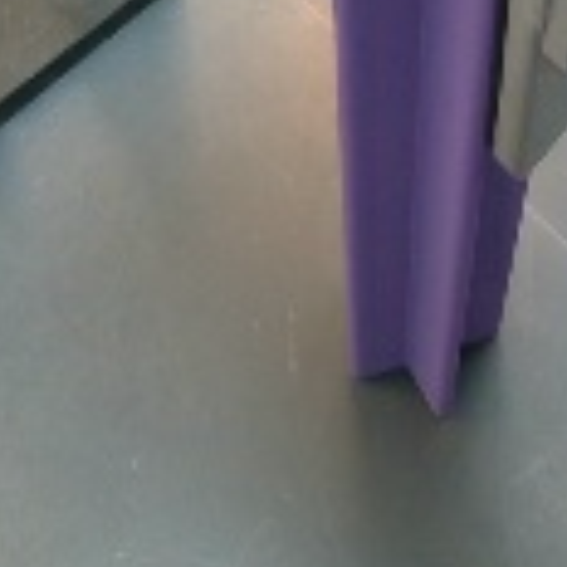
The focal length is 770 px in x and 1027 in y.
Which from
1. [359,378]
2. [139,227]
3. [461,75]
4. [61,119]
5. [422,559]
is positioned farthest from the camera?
[61,119]

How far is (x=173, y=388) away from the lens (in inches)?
8.46

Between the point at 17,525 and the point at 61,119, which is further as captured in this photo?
the point at 61,119

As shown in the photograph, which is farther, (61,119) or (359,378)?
(61,119)

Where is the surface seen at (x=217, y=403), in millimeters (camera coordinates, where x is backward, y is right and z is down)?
(-211, -17, 23)

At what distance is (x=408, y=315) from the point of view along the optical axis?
7.33 inches

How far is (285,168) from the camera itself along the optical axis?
240mm

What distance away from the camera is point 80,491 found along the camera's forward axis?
207mm

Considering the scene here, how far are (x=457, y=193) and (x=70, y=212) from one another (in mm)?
138

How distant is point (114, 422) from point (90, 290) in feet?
0.109

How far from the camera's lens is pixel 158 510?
7.94 inches

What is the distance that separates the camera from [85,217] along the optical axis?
0.241 m

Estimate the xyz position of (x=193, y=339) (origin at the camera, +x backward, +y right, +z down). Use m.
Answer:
(-0.220, -0.024, 0.011)

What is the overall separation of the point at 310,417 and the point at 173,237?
0.061m

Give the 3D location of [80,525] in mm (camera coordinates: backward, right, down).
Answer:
(-203, -49, 44)

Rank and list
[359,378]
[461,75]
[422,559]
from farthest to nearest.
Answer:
[359,378] > [422,559] > [461,75]

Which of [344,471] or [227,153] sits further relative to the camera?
[227,153]

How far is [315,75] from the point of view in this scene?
0.255 metres

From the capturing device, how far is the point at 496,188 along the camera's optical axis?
158 millimetres

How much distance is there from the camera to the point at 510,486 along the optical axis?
0.192 m

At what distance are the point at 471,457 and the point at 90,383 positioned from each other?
0.338 feet

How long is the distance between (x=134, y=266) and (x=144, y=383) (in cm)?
2.9

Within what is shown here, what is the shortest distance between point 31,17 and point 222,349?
12.0 centimetres
